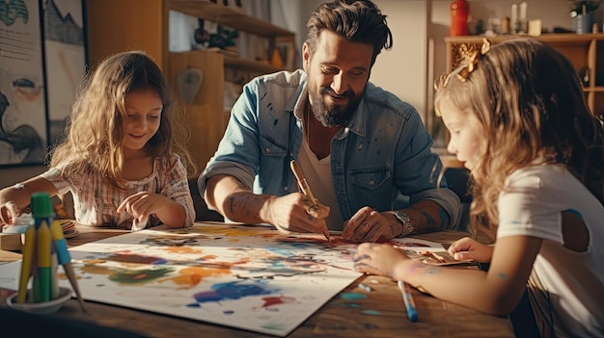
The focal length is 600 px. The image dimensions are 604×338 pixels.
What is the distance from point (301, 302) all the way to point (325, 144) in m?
1.12

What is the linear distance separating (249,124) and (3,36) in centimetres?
125

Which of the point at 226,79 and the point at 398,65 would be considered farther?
the point at 398,65

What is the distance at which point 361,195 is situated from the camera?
1895 millimetres

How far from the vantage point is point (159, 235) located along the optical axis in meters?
1.41

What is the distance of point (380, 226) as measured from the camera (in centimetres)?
137

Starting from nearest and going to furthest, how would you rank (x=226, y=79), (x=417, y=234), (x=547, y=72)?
(x=547, y=72) → (x=417, y=234) → (x=226, y=79)

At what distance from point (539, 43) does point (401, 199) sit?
121 centimetres

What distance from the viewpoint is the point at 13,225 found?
1300mm

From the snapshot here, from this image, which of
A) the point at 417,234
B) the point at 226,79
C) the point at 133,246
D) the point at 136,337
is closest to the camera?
the point at 136,337

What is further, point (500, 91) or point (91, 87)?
point (91, 87)

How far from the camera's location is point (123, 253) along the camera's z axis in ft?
3.91

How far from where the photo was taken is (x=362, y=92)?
183 cm

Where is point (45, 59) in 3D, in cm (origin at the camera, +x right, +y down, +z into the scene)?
(-114, -49, 270)

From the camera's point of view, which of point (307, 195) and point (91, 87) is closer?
point (307, 195)

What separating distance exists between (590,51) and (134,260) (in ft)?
14.0

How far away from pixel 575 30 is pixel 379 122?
332 cm

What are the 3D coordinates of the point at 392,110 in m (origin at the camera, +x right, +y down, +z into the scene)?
(0.28, -0.18, 1.89)

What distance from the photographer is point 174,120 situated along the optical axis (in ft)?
6.05

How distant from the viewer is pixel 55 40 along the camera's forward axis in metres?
2.75

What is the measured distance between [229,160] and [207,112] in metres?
1.68

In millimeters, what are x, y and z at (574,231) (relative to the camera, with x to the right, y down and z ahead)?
(427, 98, 944)

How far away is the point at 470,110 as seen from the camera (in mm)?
1028
